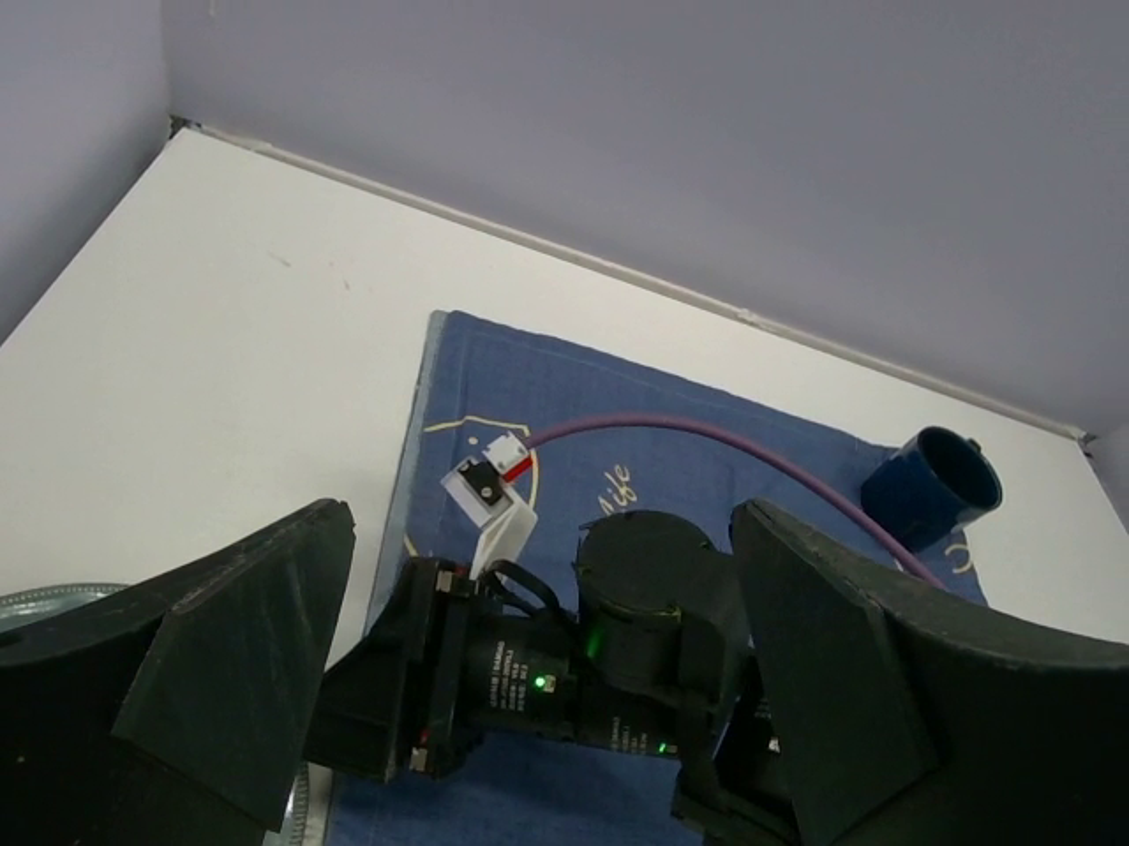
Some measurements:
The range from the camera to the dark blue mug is 57.9 centimetres.
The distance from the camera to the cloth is 56.0 centimetres.
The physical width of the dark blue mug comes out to 11.4 centimetres.
